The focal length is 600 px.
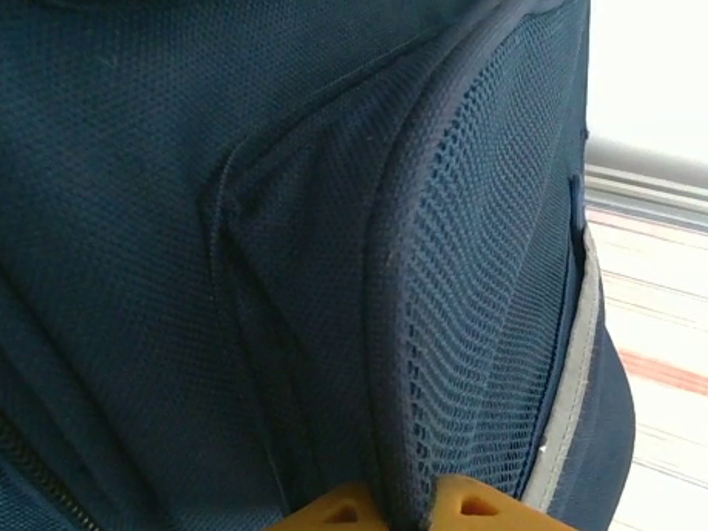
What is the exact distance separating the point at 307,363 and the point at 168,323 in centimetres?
2.2

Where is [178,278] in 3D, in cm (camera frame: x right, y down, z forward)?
(-2.6, 0.2, 9.2)

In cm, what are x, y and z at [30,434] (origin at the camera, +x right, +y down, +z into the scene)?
(-4.7, 2.5, 9.0)

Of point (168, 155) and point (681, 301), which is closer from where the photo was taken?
point (168, 155)

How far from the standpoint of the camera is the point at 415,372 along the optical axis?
7.9cm

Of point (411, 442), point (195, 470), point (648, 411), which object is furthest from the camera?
point (648, 411)

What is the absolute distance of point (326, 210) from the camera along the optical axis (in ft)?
0.284

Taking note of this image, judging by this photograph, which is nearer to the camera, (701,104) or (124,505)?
(124,505)

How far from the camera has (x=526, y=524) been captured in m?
0.072

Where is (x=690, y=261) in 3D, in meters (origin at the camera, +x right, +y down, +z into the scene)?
(0.452, -0.006, 0.773)

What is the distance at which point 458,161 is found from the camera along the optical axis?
3.51 inches

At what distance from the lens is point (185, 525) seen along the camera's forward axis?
0.105m

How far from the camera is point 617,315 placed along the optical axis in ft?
2.510

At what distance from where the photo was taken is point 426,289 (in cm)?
8.2

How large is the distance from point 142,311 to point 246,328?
0.016 metres

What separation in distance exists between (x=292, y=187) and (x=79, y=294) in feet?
0.109

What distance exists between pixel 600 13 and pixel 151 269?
740mm

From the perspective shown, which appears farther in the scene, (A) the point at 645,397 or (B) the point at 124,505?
(A) the point at 645,397

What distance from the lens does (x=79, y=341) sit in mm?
88

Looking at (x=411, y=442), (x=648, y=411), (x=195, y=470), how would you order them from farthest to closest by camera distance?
(x=648, y=411), (x=195, y=470), (x=411, y=442)

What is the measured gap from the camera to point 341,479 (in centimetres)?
9.1

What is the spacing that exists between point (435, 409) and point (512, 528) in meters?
0.019

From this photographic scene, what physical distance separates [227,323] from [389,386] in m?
0.032
